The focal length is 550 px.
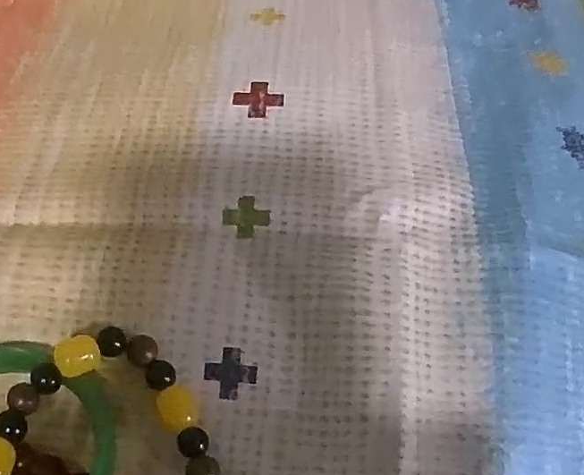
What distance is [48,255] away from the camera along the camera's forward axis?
0.18 m

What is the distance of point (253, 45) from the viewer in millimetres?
238

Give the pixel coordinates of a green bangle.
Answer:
[104, 433]

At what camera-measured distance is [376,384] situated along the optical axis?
162 mm

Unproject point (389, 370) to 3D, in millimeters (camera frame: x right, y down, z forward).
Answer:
(30, 40, 165)

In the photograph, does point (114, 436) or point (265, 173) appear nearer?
point (114, 436)

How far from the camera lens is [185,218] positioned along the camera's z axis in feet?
0.62

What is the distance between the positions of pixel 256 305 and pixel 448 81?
0.456 feet

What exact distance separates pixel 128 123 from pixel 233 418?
125mm

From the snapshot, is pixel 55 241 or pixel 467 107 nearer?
pixel 55 241

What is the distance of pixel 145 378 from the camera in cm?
15.9

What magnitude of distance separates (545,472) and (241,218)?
0.13 meters

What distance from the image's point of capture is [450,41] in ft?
0.83

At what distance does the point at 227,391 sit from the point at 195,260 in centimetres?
4.6

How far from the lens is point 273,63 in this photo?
232mm

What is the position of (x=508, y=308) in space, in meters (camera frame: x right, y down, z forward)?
(0.075, 0.021, 0.179)

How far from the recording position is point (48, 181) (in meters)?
0.20

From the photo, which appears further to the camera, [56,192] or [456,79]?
[456,79]
